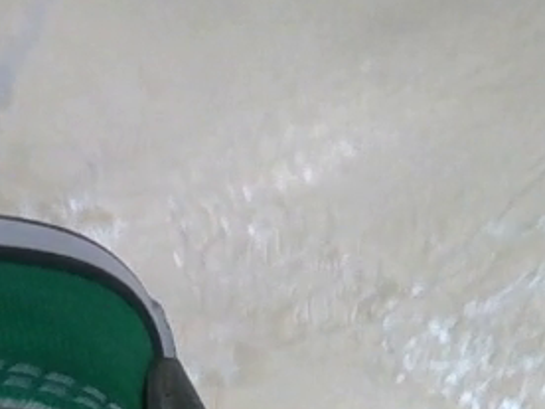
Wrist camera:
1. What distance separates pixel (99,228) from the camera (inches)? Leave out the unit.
15.3
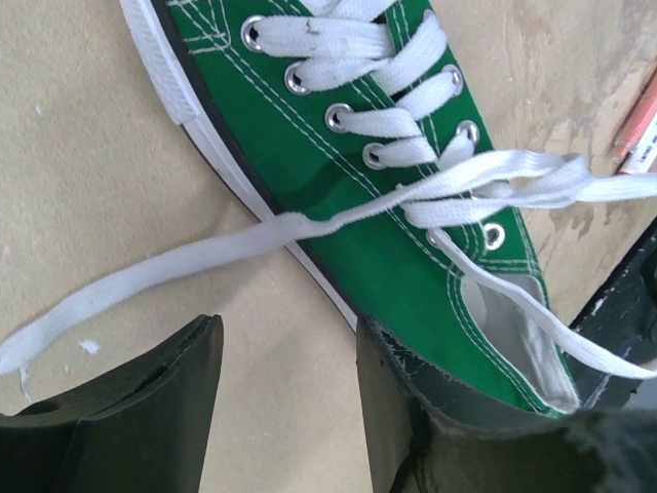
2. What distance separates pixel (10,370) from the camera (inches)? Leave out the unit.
5.7
